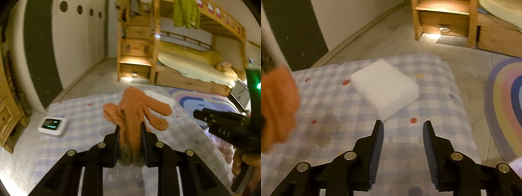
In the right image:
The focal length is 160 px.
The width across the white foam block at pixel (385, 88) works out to 69 mm.
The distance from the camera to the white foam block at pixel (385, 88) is 225 mm.
